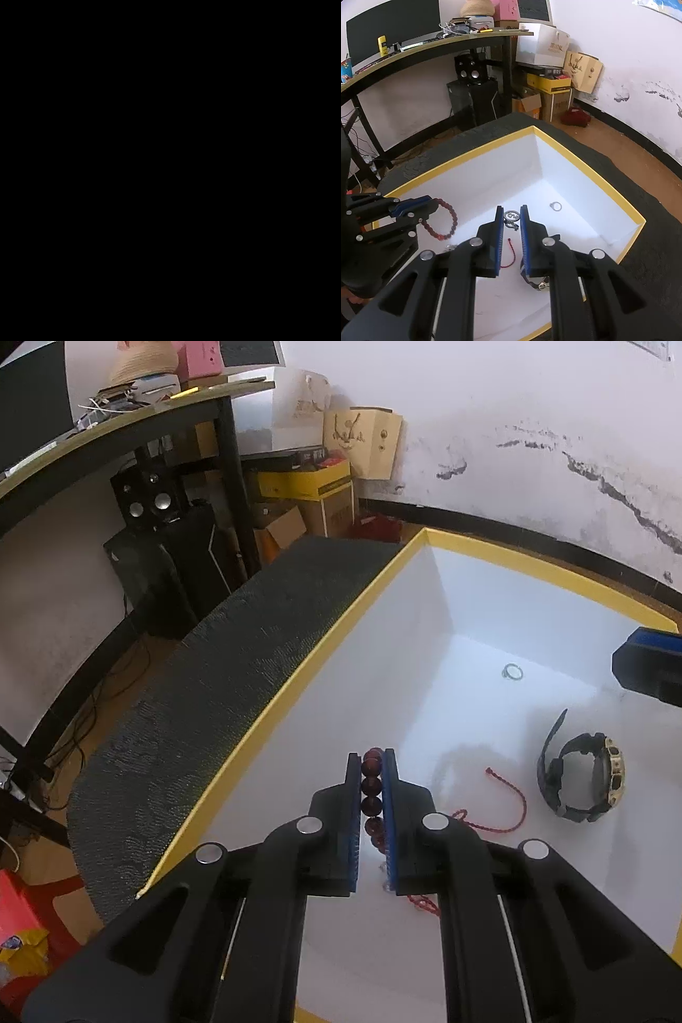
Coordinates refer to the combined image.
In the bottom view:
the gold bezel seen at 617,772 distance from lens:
15.0 centimeters
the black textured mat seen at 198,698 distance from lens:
28.3 centimeters
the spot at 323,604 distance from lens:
35.5 centimeters
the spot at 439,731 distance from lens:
24.1 centimeters
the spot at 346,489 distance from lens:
113.3 centimeters
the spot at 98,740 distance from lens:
79.8 centimeters
